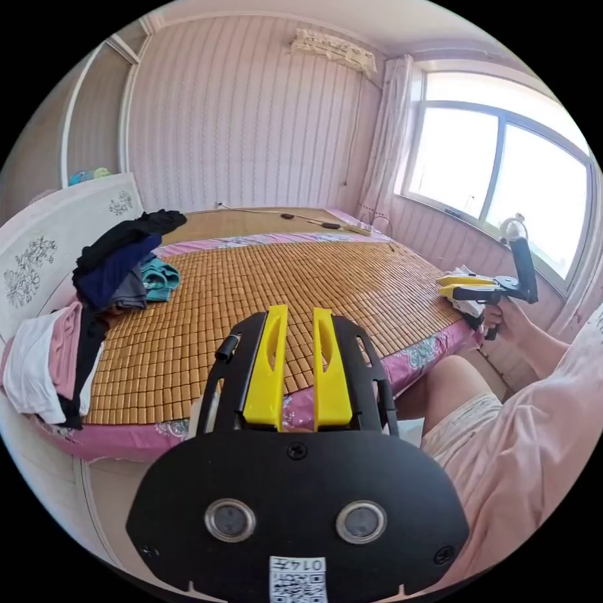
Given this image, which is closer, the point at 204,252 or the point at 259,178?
the point at 204,252

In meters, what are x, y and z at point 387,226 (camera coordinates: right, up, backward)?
(0.974, 0.862, -1.875)

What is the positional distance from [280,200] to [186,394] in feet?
6.602

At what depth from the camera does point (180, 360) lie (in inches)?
14.65

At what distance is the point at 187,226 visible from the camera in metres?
1.174

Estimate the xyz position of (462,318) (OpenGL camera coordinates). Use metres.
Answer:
(0.714, -0.073, -0.627)

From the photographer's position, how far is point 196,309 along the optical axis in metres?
0.508

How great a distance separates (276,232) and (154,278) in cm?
80.7

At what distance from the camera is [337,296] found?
643mm

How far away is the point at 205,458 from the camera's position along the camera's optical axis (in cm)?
3.9

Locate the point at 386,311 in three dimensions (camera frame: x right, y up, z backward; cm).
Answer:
(29.8, -3.4, -60.5)

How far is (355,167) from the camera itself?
5.991 ft

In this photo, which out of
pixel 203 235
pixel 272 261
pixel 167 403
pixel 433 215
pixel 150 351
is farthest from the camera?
pixel 433 215

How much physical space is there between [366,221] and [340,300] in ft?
6.105

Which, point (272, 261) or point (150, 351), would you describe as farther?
point (272, 261)

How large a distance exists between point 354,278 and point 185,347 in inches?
26.22

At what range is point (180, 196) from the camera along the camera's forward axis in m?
1.430

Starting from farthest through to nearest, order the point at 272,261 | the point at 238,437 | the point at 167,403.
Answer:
the point at 272,261 → the point at 167,403 → the point at 238,437

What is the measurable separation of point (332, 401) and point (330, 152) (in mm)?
2328

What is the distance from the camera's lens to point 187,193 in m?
1.438

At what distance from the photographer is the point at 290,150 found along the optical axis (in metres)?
1.517

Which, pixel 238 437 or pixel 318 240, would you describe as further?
pixel 318 240

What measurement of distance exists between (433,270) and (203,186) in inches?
82.10
